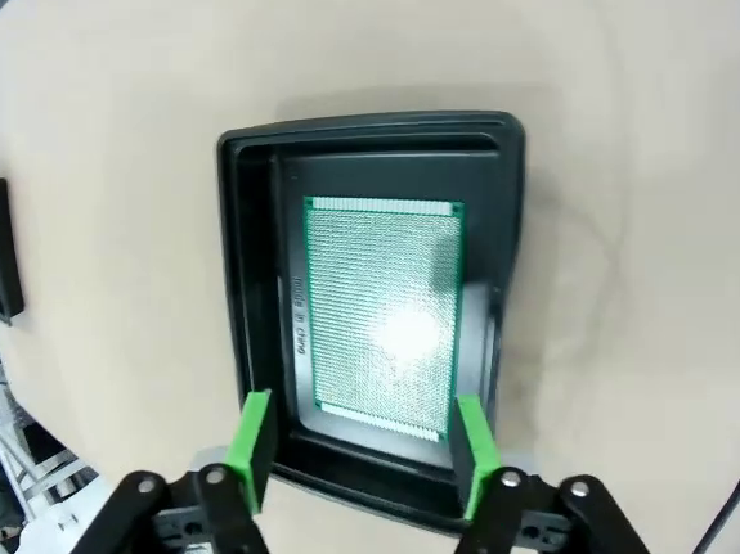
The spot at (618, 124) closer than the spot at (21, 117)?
Yes.
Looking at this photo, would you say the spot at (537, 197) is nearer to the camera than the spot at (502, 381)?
Yes.
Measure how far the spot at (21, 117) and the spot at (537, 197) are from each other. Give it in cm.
50.0
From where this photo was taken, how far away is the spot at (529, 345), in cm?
19.2
